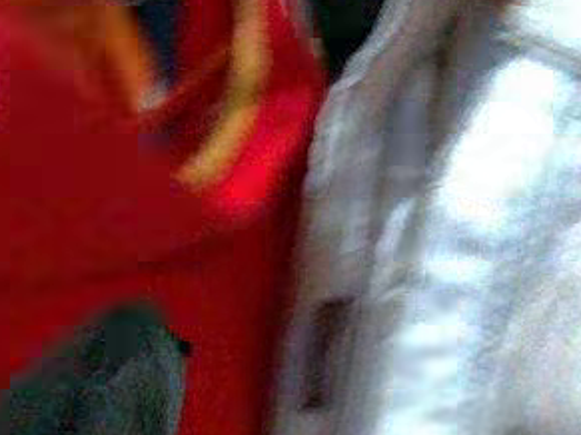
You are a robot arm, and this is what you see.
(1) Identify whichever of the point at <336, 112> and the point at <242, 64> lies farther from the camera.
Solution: the point at <242, 64>
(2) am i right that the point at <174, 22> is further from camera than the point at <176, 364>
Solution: yes
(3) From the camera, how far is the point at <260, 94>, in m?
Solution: 0.301 meters
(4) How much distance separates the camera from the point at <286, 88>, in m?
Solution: 0.302 meters
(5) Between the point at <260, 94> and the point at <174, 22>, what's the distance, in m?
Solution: 0.049 meters
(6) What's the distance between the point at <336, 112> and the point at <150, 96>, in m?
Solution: 0.081 meters
